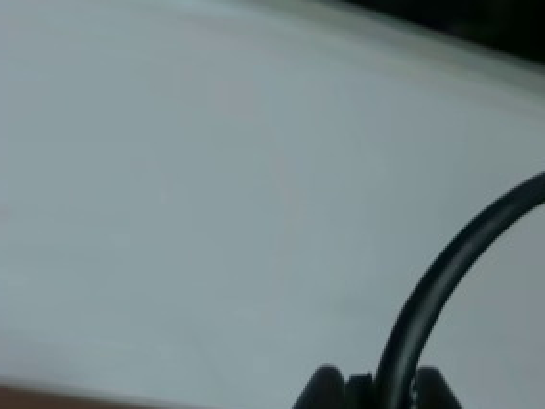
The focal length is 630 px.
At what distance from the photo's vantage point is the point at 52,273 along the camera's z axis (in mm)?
532

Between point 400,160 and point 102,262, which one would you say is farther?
point 102,262

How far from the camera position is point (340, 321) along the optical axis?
550mm

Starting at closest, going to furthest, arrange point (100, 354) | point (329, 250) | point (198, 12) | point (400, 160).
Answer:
point (198, 12) < point (400, 160) < point (329, 250) < point (100, 354)

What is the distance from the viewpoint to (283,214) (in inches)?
19.81

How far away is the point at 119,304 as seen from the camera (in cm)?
54.5

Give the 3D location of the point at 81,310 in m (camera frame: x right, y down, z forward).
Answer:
(-0.153, 0.086, 0.548)

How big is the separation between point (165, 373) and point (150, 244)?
13.1cm

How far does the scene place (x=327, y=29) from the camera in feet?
1.49

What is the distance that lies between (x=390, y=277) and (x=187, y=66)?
239 millimetres

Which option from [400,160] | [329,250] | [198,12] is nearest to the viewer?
[198,12]

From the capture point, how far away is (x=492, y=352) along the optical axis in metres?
0.57

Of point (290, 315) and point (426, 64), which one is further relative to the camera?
point (290, 315)

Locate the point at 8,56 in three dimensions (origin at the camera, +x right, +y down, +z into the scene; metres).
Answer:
(-0.177, -0.102, 0.457)

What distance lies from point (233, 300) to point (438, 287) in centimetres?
45.5

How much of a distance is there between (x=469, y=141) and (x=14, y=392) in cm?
43.6

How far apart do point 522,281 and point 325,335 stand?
7.17 inches

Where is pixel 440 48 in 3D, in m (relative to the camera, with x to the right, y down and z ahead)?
(0.129, -0.120, 0.462)

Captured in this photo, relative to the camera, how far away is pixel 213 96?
1.521 ft

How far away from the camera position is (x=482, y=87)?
458 mm

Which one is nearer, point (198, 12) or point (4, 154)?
point (198, 12)

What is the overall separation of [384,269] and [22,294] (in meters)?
0.29

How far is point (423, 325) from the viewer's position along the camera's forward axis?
0.307 feet
